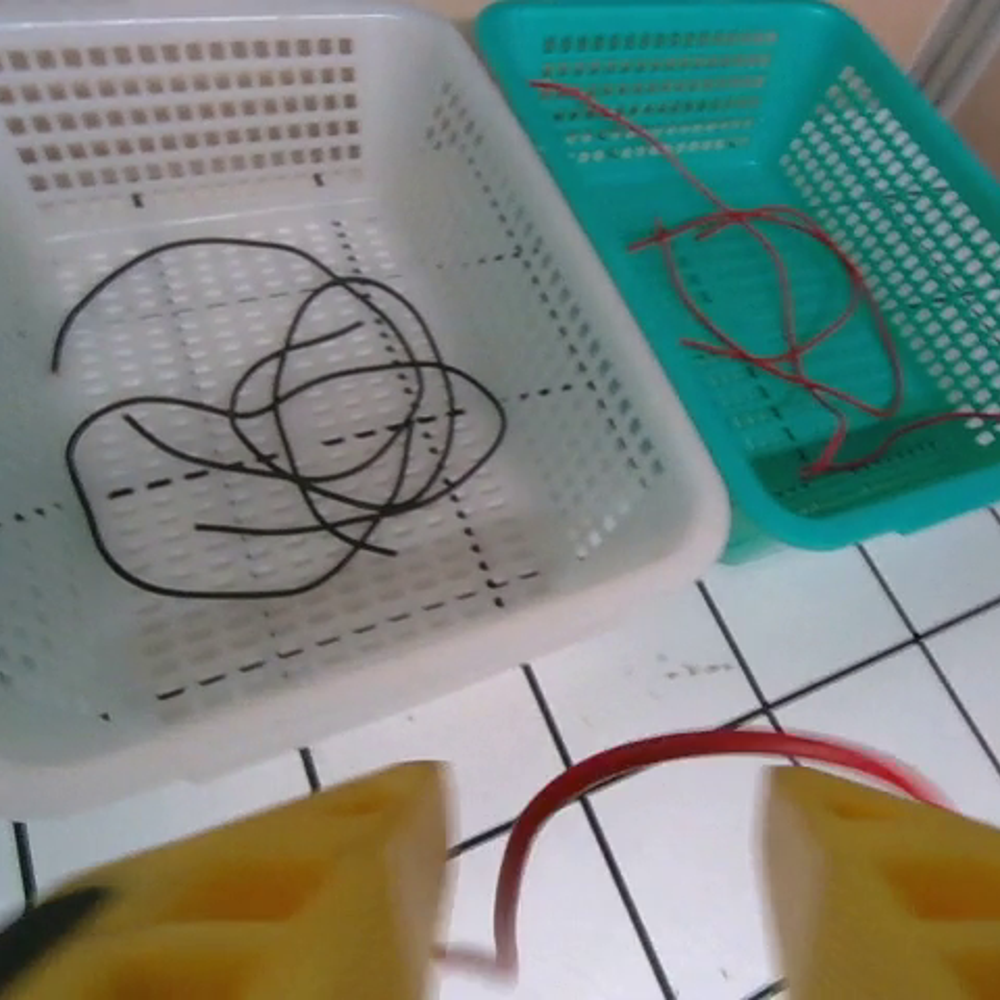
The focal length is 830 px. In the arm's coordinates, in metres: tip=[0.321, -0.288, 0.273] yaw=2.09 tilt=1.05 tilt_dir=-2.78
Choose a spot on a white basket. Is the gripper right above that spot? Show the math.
White basket: pixel (638, 553)
Spot straight below the gripper: (415, 955)
Gap right in the image: about 0.062 m
Gap up in the image: about 0.135 m
Image right, in the arm's axes = (cos(yaw), sin(yaw)) = (cos(2.09), sin(2.09)) = (-0.496, 0.868)
Image up, in the arm's axes = (-sin(yaw), cos(yaw)) = (-0.868, -0.496)
Move = gap right * image right + gap up * image up = 0.062 * (-0.496, 0.868) + 0.135 * (-0.868, -0.496) = (-0.148, -0.013) m
Goal = tip + move = (0.321, -0.288) + (-0.148, -0.013) = (0.173, -0.301) m
Length of the move = sqrt((-0.148)^2 + (-0.013)^2) = 0.149 m
Lined up (within 0.02 m)? 0.149 >= 0.02, so no
